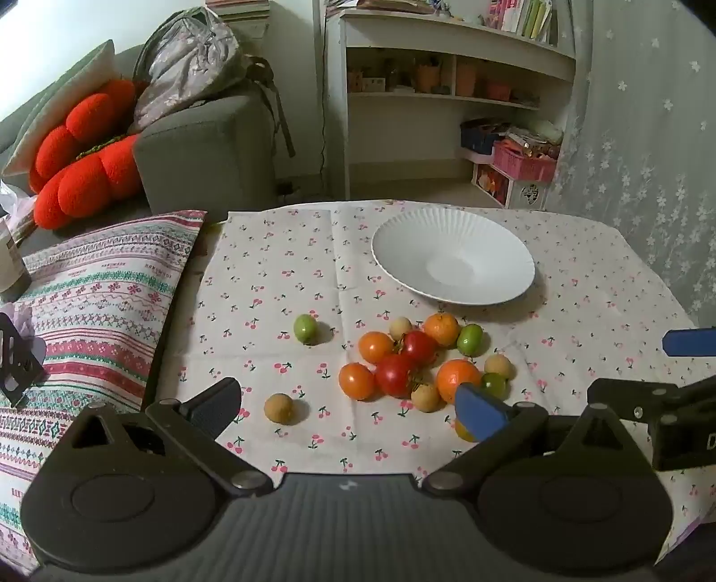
[request] Which has the larger depth value, the surface at <582, 258> or the surface at <587, 191>?
a: the surface at <587, 191>
b: the surface at <582, 258>
[reply] a
[request] Of the surface at <591, 254> and the surface at <490, 196>, which sits deeper in the scene?
a: the surface at <591, 254>
b: the surface at <490, 196>
[reply] b
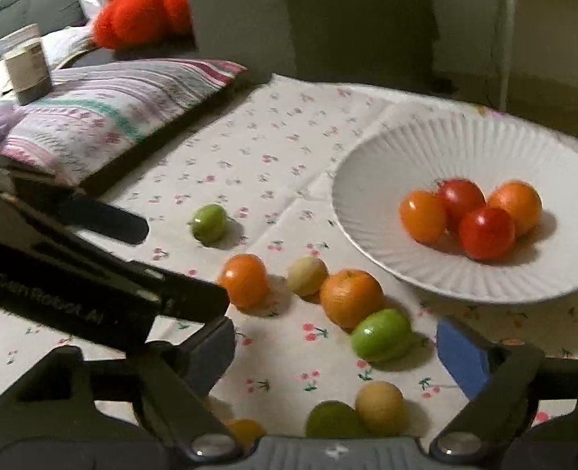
[request] Which has the larger depth value, the surface at <83, 222> or the surface at <258, 363>?
a: the surface at <83, 222>
b: the surface at <258, 363>
[reply] b
[request] Of the surface at <274, 415> and the surface at <154, 373>, which sits deeper in the scene?
a: the surface at <274, 415>
b: the surface at <154, 373>
[reply] a
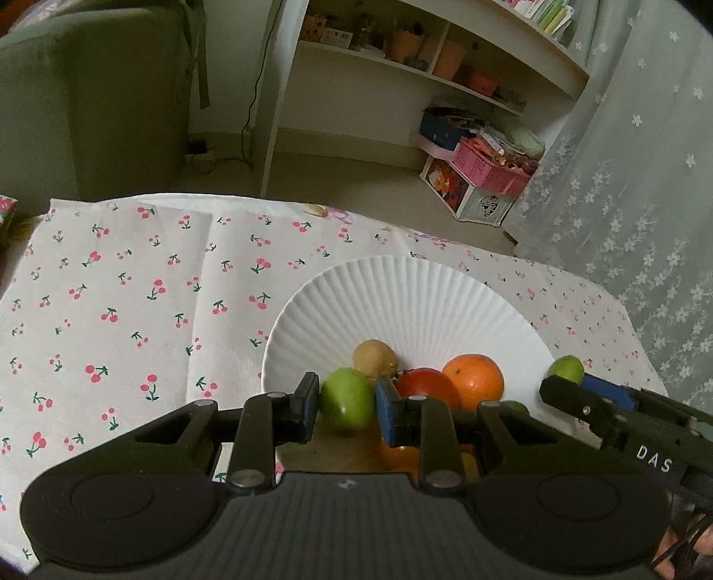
[request] Which has the larger depth value, the surface at <271, 523> or the surface at <477, 100>?
a: the surface at <477, 100>
b: the surface at <271, 523>
[reply] a
[request] Of the surface at <200, 295> and the surface at <455, 199>, which sits deeper in the scene?
a: the surface at <200, 295>
b: the surface at <455, 199>
[reply] b
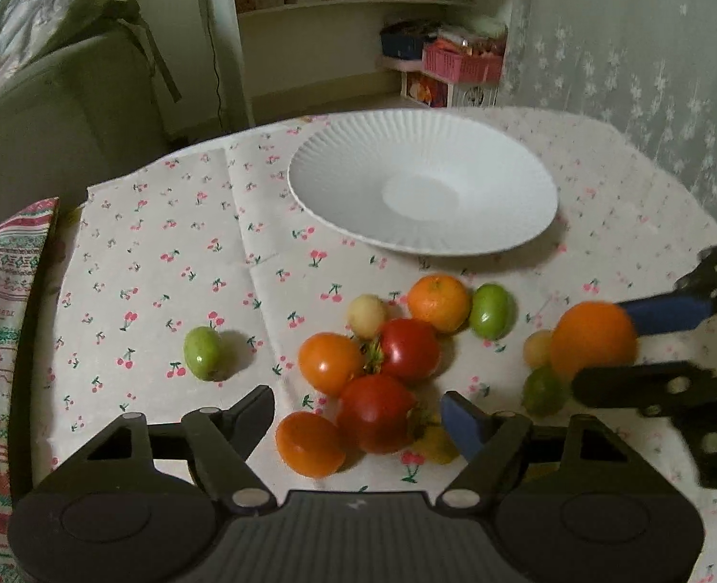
[request] Which has the larger depth value, the surface at <141, 106> or the surface at <168, 100>?
a: the surface at <168, 100>
b: the surface at <141, 106>
[reply] a
[request] Of the surface at <333, 14> and the surface at <516, 282>, which sits deeper in the scene?
a: the surface at <516, 282>
b: the surface at <333, 14>
[reply] b
